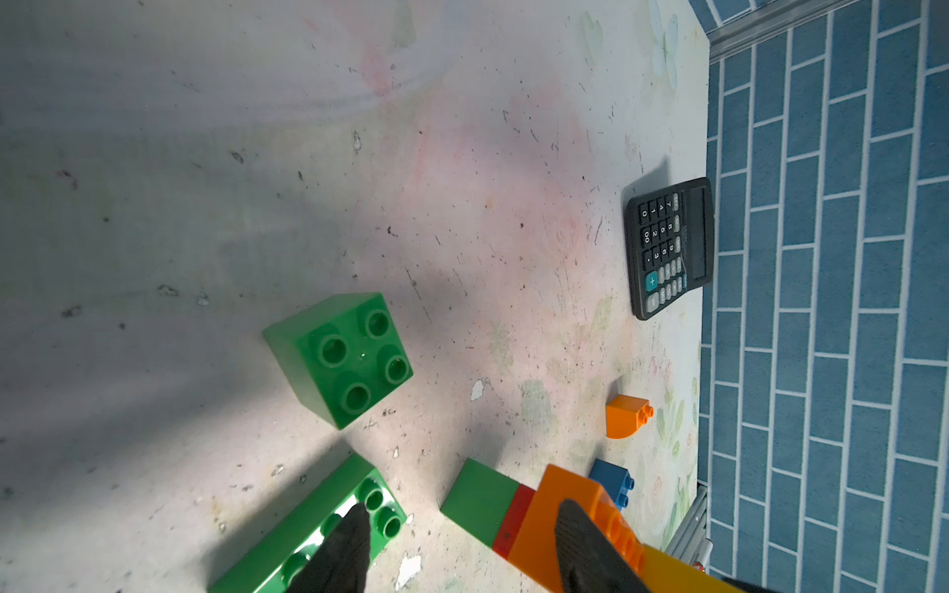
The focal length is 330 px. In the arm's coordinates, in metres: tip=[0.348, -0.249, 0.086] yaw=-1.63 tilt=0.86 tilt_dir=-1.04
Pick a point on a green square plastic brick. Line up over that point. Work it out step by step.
Green square plastic brick: at (337, 349)
Spot straight below the gripper: (350, 436)
Error right in the image ≈ -0.023 m
Error up in the image ≈ 0.042 m
Image right, in the arm's axes = (cos(yaw), sin(yaw)) = (cos(-1.63), sin(-1.63)) = (-0.059, -0.998)
Image up, in the arm's axes = (-sin(yaw), cos(yaw)) = (0.998, -0.059)
Move = error right × image right + error up × image up = -0.023 × (-0.059, -0.998) + 0.042 × (0.998, -0.059) = (0.043, 0.020) m
Target = tip + move = (0.348, -0.249) + (0.043, 0.020) = (0.391, -0.229) m
Distance to move = √(0.043² + 0.020²) = 0.047 m
Lined up before moving (within 0.02 m)? 0.047 ≥ 0.02, so no
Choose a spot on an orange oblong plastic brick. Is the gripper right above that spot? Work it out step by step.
Orange oblong plastic brick: at (630, 412)
Spot straight below the gripper: (350, 436)
Error right in the image ≈ 0.255 m
Error up in the image ≈ -0.037 m, ignoring height (the point only appears above the landing spot because of the viewpoint)
Image right, in the arm's axes = (cos(yaw), sin(yaw)) = (cos(-1.63), sin(-1.63)) = (-0.059, -0.998)
Image up, in the arm's axes = (-sin(yaw), cos(yaw)) = (0.998, -0.059)
Move = error right × image right + error up × image up = 0.255 × (-0.059, -0.998) + (-0.037) × (0.998, -0.059) = (-0.052, -0.252) m
Target = tip + move = (0.348, -0.249) + (-0.052, -0.252) = (0.296, -0.501) m
Distance to move = √((-0.052)² + (-0.252)²) = 0.257 m
Lined up (within 0.02 m)? 0.257 ≥ 0.02, so no
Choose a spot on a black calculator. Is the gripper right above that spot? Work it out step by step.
Black calculator: at (667, 217)
Spot straight below the gripper: (350, 436)
Error right in the image ≈ 0.338 m
Error up in the image ≈ 0.142 m
Image right, in the arm's axes = (cos(yaw), sin(yaw)) = (cos(-1.63), sin(-1.63)) = (-0.059, -0.998)
Image up, in the arm's axes = (-sin(yaw), cos(yaw)) = (0.998, -0.059)
Move = error right × image right + error up × image up = 0.338 × (-0.059, -0.998) + 0.142 × (0.998, -0.059) = (0.122, -0.346) m
Target = tip + move = (0.348, -0.249) + (0.122, -0.346) = (0.470, -0.595) m
Distance to move = √(0.122² + (-0.346)²) = 0.367 m
Lined up (within 0.02 m)? 0.367 ≥ 0.02, so no
